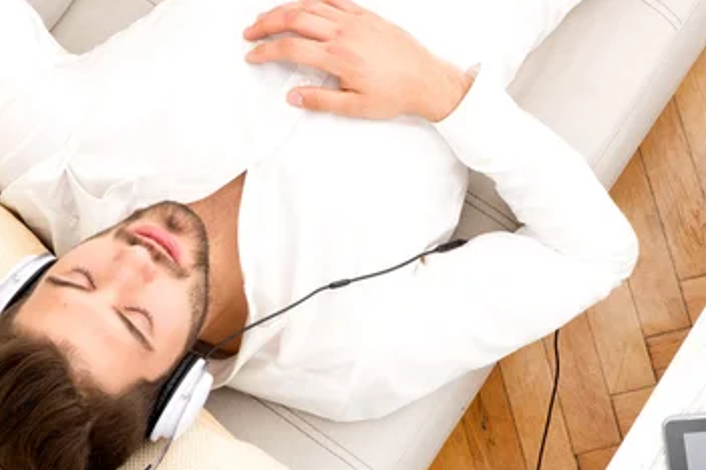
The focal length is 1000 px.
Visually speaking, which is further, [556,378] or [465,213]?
[556,378]

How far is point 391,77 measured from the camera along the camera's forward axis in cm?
125

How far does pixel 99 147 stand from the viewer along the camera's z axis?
128 cm

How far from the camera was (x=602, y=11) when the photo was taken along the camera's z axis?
145cm

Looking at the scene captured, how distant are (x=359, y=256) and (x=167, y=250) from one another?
23cm

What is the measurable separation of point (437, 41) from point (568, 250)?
33 centimetres

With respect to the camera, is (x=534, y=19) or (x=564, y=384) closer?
(x=534, y=19)

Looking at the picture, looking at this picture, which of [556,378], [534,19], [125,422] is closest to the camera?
[125,422]

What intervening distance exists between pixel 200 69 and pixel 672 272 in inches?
40.2

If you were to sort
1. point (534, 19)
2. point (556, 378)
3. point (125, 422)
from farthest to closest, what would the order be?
point (556, 378) → point (534, 19) → point (125, 422)

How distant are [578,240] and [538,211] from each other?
0.21 ft

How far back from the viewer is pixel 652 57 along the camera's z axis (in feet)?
4.66

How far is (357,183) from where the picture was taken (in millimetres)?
1269

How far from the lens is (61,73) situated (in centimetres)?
130

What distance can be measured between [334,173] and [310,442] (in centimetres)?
35

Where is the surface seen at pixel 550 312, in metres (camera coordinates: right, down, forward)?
(0.25, 0.10, 1.25)

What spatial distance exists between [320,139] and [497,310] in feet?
1.02

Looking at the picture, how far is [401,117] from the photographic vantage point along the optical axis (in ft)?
4.27

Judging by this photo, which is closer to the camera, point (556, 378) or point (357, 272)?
point (357, 272)

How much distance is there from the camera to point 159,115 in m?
1.28

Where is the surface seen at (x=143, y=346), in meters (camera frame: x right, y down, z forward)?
(-0.24, 0.13, 1.18)

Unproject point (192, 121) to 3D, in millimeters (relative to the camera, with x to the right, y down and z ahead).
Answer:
(-201, -142, 1283)

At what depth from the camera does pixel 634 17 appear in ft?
4.71
